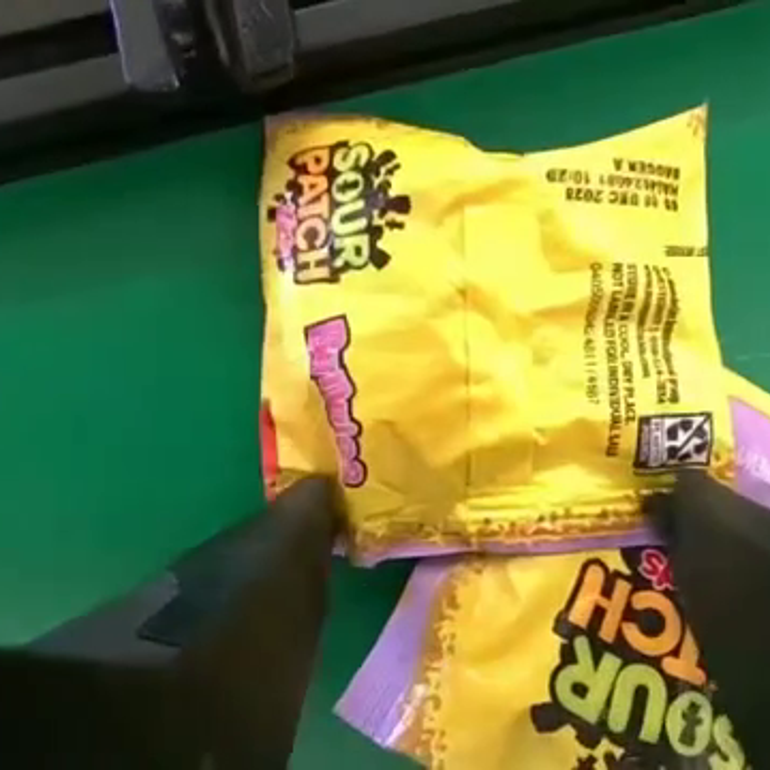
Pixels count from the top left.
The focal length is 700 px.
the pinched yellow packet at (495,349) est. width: 0.071 m
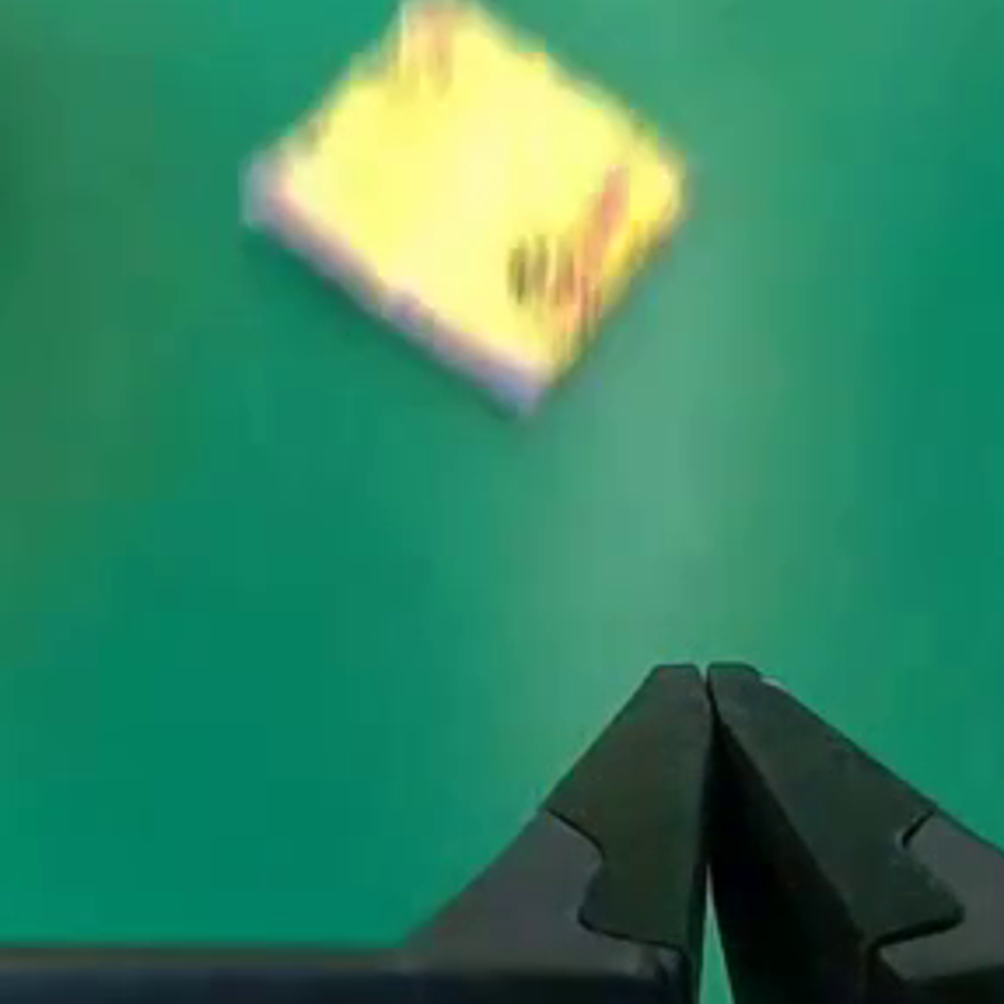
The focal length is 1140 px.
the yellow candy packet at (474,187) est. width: 0.085 m
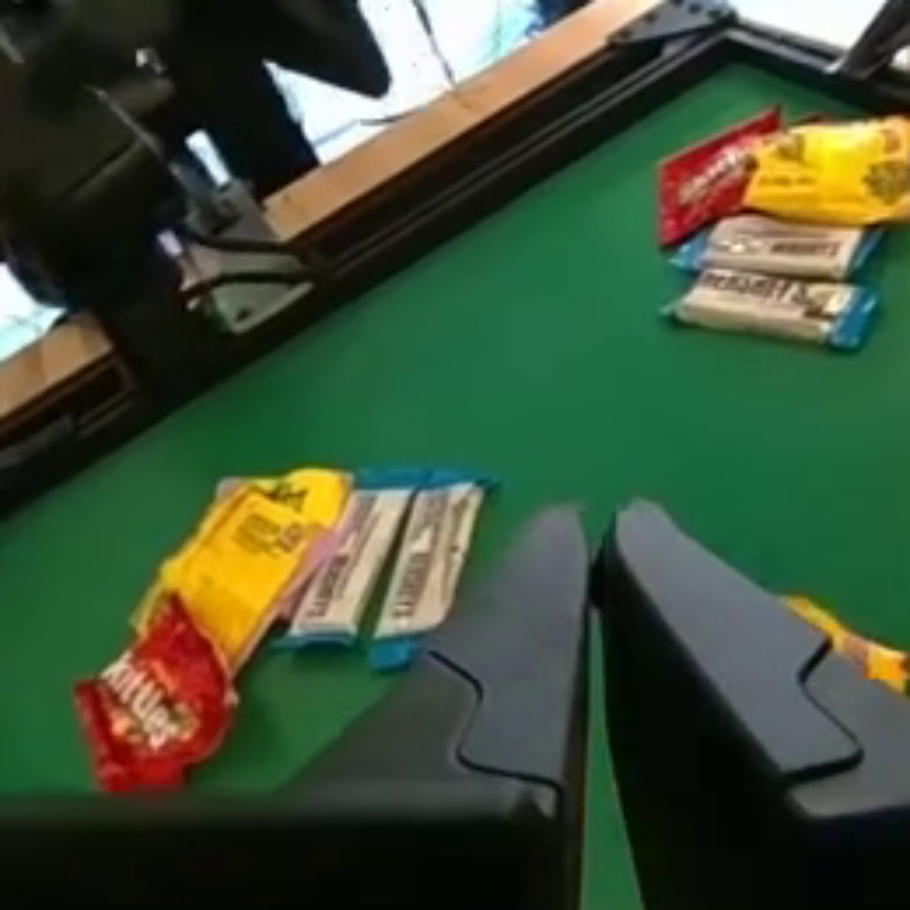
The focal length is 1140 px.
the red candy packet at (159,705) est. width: 0.062 m
